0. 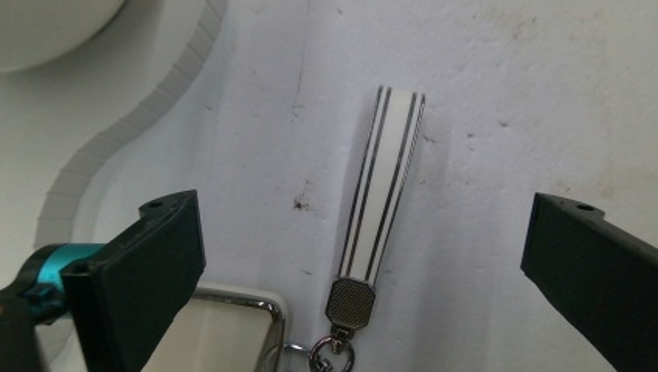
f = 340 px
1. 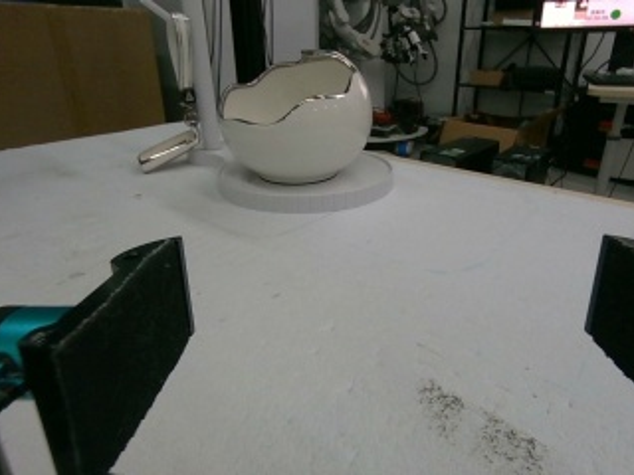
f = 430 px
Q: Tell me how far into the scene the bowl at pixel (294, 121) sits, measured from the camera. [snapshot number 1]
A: ~32.3 cm
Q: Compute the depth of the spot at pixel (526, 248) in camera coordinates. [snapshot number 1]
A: ~27.9 cm
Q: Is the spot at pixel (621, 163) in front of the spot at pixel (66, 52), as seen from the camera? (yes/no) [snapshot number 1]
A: no
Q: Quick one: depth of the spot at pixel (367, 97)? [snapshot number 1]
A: ~35.6 cm
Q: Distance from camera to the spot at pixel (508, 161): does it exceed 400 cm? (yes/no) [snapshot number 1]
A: no
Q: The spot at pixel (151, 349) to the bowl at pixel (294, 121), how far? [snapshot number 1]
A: ~26.9 cm
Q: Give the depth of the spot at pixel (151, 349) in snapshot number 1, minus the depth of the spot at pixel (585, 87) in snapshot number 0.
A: -5.7 cm
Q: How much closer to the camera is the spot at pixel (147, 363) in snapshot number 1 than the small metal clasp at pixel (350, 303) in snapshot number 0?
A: 4.5 cm
